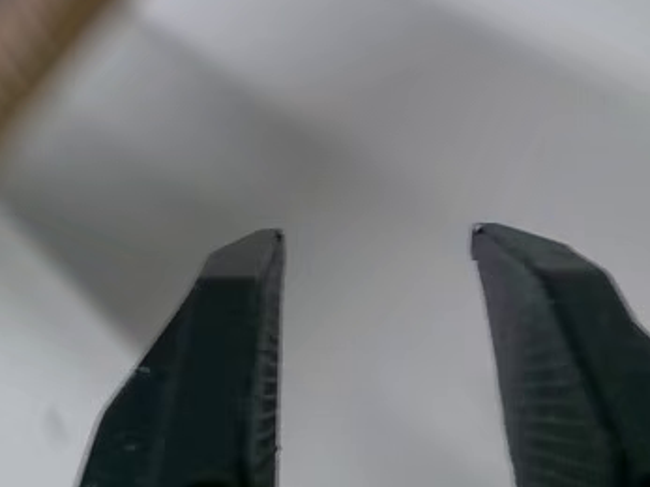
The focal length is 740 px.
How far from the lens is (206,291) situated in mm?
76

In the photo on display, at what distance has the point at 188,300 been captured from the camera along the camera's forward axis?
3.14 inches

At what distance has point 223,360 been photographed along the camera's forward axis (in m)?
0.070

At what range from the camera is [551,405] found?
0.242 ft

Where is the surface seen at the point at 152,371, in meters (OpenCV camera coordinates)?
(-0.016, 0.012, 0.069)

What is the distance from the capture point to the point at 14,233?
22.0 cm

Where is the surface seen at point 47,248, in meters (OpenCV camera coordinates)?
(-0.082, 0.001, 0.217)

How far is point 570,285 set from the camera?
7.6cm

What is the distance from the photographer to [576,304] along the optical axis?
7.4 cm

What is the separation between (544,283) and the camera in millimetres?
77

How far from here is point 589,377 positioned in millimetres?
67

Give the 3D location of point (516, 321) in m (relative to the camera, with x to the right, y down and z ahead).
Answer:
(0.021, 0.009, 0.084)
